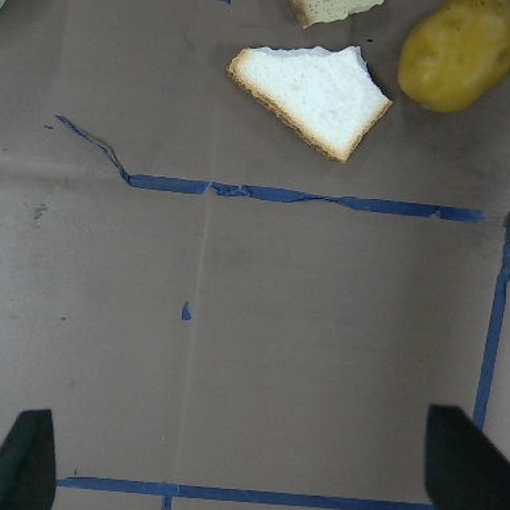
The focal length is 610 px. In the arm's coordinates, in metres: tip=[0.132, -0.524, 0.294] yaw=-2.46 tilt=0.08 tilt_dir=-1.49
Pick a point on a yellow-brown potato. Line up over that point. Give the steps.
Yellow-brown potato: pixel (459, 46)
Where the gripper would land: (193, 261)
Offset right in the picture ~ 0.176 m
Offset up in the picture ~ 0.144 m
Picture right, in the arm's axes = (cos(yaw), sin(yaw)) = (cos(-2.46), sin(-2.46)) = (-0.777, -0.630)
Picture up, in the arm's axes = (-sin(yaw), cos(yaw)) = (0.630, -0.777)
Move = offset right * picture right + offset up * picture up = 0.176 * (-0.777, -0.630) + 0.144 * (0.630, -0.777) = (-0.046, -0.223) m
New position = tip + move = (0.132, -0.524) + (-0.046, -0.223) = (0.086, -0.747) m
Length of the move = sqrt((-0.046)**2 + (-0.223)**2) = 0.228 m
Lined up to begin with (within 0.02 m)? 0.228 >= 0.02, so no
